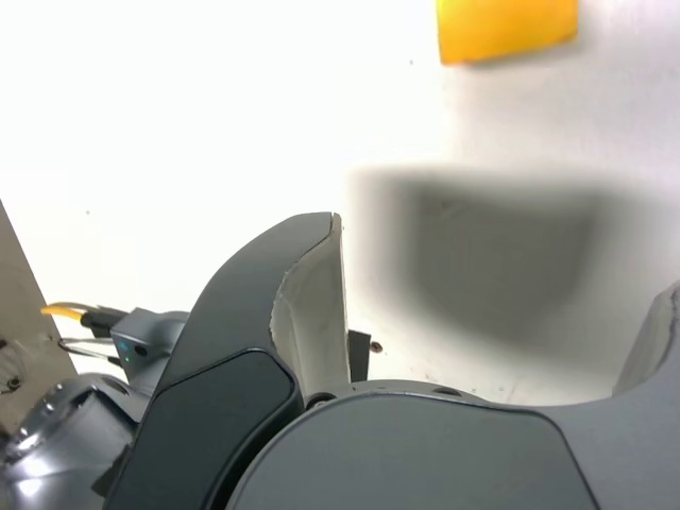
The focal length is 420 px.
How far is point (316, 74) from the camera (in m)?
0.192
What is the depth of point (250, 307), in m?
0.082
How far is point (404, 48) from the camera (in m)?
0.175
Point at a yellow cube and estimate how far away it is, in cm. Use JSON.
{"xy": [509, 28], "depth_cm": 12.6}
